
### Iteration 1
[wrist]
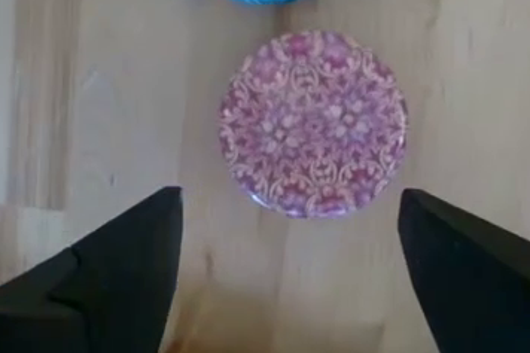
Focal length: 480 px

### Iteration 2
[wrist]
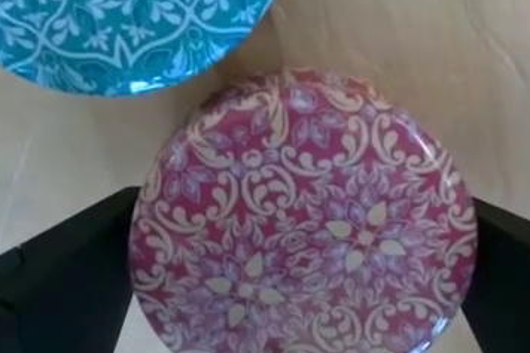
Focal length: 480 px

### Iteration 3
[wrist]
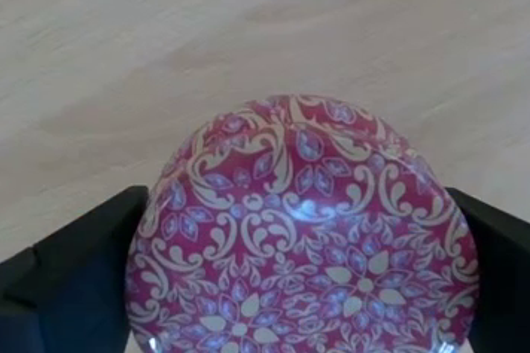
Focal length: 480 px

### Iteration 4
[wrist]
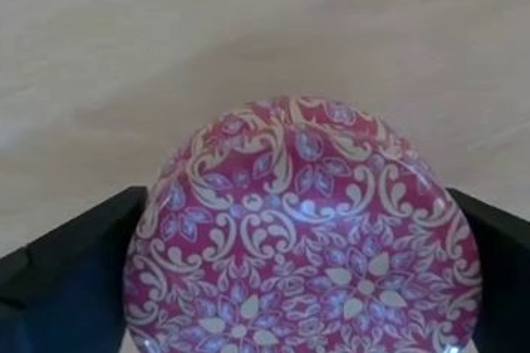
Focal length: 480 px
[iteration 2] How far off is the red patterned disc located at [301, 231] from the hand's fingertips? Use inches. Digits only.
1.2
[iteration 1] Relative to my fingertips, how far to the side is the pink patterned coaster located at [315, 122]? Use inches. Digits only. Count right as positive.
0.4
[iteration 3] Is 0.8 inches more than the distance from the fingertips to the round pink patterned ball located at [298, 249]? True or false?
false
